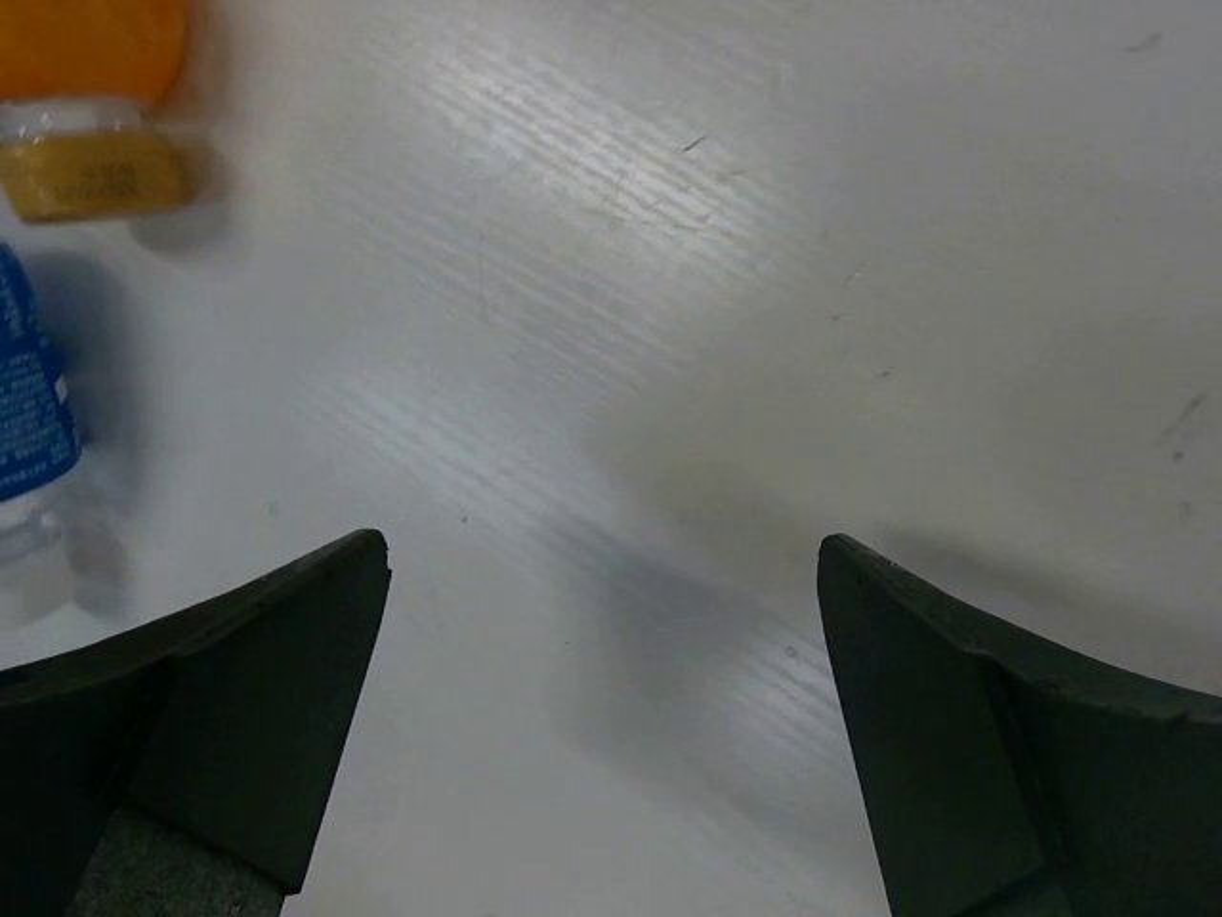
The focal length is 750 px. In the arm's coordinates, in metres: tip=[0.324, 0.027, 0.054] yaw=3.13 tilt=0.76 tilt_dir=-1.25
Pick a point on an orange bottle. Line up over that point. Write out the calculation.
Orange bottle: pixel (86, 65)
Where the gripper would land: (651, 506)
Offset right in the image ≈ -0.132 m
Offset up in the image ≈ 0.105 m
Image right, in the arm's axes = (cos(yaw), sin(yaw)) = (cos(3.13), sin(3.13)) = (-1.000, 0.012)
Image up, in the arm's axes = (-sin(yaw), cos(yaw)) = (-0.012, -1.000)
Move = offset right * image right + offset up * image up = -0.132 * (-1.000, 0.012) + 0.105 * (-0.012, -1.000) = (0.131, -0.107) m
New position = tip + move = (0.324, 0.027) + (0.131, -0.107) = (0.455, -0.080) m
Length of the move = sqrt(0.131^2 + (-0.107)^2) = 0.169 m
Already lined up (within 0.02 m)? 0.169 >= 0.02, so no
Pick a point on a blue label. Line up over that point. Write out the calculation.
Blue label: pixel (41, 440)
Where the gripper would land: (651, 506)
Offset right in the image ≈ -0.178 m
Offset up in the image ≈ 0.012 m
Image right, in the arm's axes = (cos(yaw), sin(yaw)) = (cos(3.13), sin(3.13)) = (-1.000, 0.012)
Image up, in the arm's axes = (-sin(yaw), cos(yaw)) = (-0.012, -1.000)
Move = offset right * image right + offset up * image up = -0.178 * (-1.000, 0.012) + 0.012 * (-0.012, -1.000) = (0.178, -0.014) m
New position = tip + move = (0.324, 0.027) + (0.178, -0.014) = (0.502, 0.013) m
Length of the move = sqrt(0.178^2 + (-0.014)^2) = 0.179 m
Already lined up (within 0.02 m)? 0.179 >= 0.02, so no
